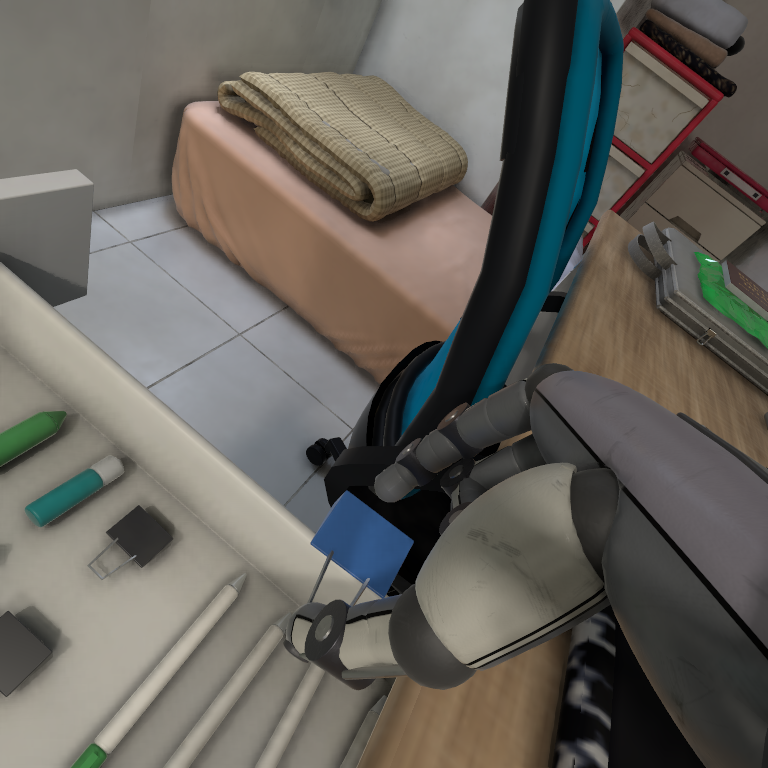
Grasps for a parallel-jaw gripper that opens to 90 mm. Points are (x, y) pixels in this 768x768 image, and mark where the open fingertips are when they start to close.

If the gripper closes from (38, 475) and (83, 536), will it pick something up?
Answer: Yes

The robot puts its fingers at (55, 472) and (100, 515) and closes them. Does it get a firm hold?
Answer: Yes

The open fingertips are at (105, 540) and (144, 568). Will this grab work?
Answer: No

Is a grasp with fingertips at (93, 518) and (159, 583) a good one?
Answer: Yes

